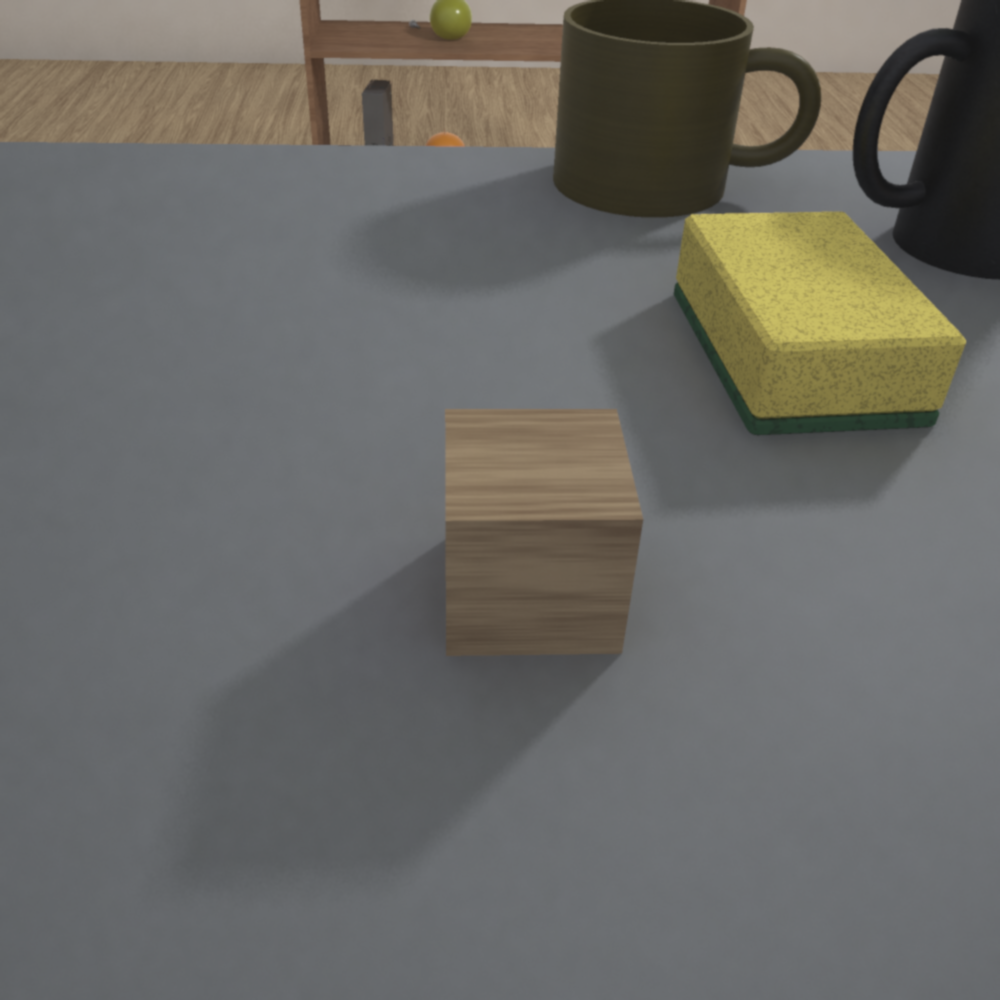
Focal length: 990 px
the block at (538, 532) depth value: 22 cm
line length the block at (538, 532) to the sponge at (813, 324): 14 cm
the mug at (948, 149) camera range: 41 cm
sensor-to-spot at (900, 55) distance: 39 cm
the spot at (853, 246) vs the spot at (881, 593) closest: the spot at (881, 593)
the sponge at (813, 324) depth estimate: 32 cm
